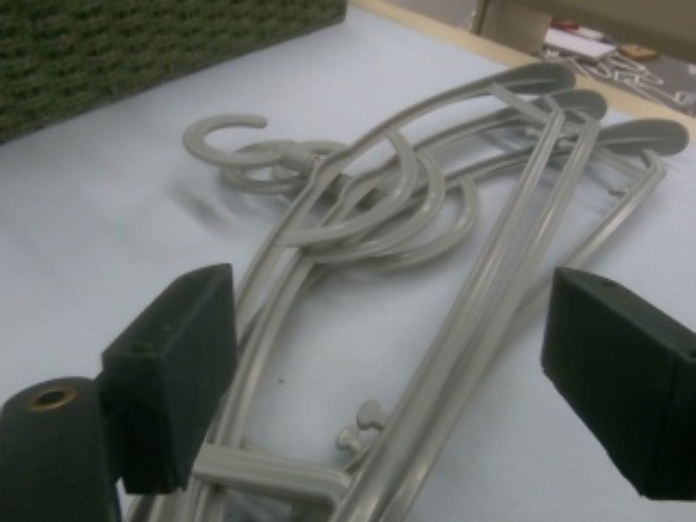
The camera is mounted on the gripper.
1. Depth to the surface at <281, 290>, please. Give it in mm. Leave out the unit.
225
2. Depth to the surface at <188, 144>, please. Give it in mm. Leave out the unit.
279
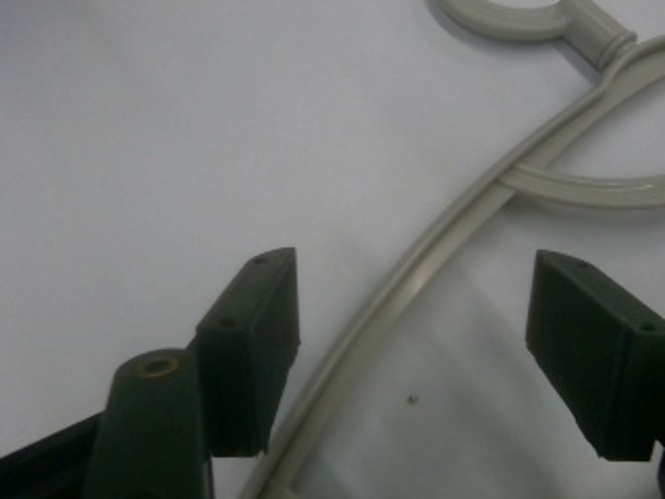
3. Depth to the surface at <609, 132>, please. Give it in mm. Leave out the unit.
133
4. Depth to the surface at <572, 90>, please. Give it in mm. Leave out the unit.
141
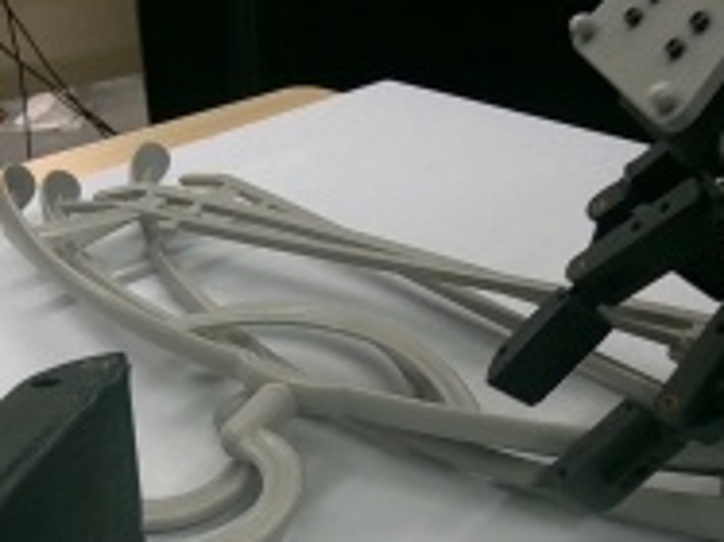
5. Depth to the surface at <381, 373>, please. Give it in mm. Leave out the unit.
337
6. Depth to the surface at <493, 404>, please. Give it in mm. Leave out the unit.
321
